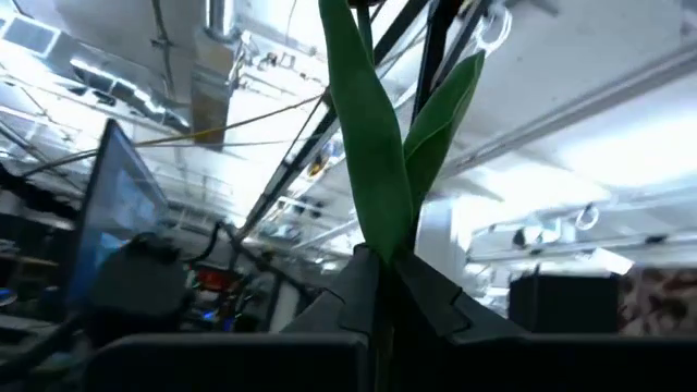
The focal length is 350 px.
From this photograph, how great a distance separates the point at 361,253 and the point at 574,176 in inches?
144.65

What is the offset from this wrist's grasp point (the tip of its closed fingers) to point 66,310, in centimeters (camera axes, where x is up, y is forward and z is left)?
(-20.2, 58.0, 57.2)

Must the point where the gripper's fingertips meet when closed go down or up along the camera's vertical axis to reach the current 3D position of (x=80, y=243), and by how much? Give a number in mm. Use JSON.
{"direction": "down", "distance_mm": 71}

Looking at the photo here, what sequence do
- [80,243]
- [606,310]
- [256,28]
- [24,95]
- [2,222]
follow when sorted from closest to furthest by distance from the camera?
1. [80,243]
2. [606,310]
3. [256,28]
4. [24,95]
5. [2,222]

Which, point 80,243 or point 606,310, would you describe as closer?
point 80,243

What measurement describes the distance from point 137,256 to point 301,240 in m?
5.534

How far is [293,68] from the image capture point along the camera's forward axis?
2.729 meters

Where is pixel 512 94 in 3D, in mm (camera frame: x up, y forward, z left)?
(762, 2549, -1169)

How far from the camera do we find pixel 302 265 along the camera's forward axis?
231.60 inches

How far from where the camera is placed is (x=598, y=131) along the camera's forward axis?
2.580 m

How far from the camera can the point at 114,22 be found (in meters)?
2.801

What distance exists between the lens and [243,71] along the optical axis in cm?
279.6

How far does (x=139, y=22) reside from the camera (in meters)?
2.747

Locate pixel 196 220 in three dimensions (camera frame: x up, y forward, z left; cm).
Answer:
(-31.9, 525.7, 231.5)

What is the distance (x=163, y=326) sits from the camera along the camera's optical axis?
235 millimetres

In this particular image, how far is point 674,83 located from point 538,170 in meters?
1.249

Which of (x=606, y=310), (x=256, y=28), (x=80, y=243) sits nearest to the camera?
(x=80, y=243)

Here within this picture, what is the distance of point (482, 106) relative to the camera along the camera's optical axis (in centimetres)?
273.9

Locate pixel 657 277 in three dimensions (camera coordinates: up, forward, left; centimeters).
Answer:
(-38.5, 172.2, -150.9)

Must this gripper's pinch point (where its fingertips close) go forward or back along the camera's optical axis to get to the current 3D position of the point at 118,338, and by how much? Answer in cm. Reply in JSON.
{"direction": "forward", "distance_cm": 12.4}

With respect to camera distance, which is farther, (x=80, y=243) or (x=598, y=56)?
(x=598, y=56)

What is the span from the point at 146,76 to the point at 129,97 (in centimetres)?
25.9

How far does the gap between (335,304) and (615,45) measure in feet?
8.582

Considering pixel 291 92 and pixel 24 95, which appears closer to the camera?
pixel 291 92

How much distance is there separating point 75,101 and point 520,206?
4770mm

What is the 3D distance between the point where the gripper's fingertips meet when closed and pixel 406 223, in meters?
0.015

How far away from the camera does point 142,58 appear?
3.123m
